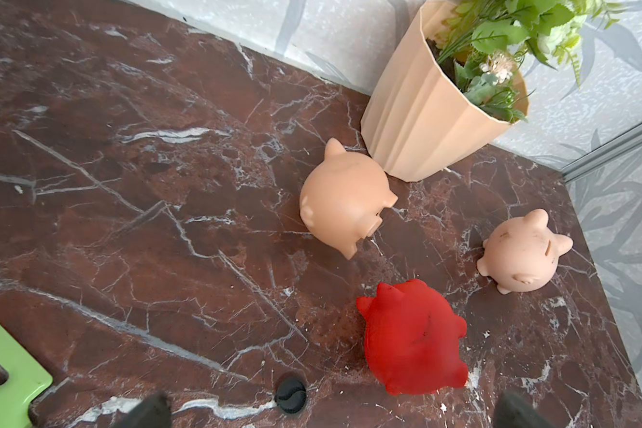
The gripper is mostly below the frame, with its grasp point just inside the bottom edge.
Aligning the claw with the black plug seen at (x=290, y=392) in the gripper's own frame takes 4 centimetres left and 22 centimetres down.
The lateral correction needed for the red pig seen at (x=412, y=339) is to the right.
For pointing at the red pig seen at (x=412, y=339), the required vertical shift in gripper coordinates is down.
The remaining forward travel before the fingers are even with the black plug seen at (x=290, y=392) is 17 centimetres.
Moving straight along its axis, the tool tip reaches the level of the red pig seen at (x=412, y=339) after 18 centimetres.
